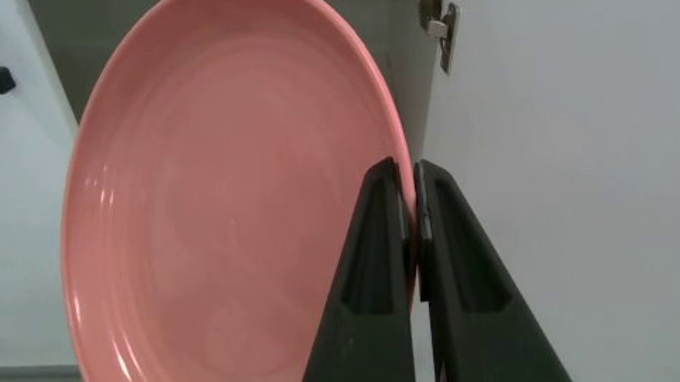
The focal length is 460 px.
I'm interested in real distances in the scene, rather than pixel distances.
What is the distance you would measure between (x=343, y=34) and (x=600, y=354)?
0.23m

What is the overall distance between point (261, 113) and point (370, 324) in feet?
0.34

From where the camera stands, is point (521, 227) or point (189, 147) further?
point (521, 227)

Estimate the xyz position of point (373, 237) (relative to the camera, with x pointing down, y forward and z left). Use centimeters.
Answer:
(1.0, 10.1, -0.7)

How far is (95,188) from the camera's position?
0.629 feet

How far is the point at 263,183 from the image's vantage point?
0.548ft

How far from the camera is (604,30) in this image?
0.718ft

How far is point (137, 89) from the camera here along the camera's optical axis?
179 mm

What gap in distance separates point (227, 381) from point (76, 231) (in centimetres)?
8.6

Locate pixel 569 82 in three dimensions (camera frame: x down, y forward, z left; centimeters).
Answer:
(-6.1, 24.9, -12.9)

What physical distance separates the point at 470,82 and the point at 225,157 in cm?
26.4

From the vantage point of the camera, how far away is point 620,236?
0.723 ft

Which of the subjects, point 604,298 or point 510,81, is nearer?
point 604,298

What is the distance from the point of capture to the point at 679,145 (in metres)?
0.18

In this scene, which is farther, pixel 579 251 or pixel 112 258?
pixel 579 251

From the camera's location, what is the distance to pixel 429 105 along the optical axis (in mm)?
488

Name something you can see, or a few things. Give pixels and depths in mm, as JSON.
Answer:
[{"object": "plate", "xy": [222, 214], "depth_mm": 178}]

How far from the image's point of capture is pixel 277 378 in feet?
0.54
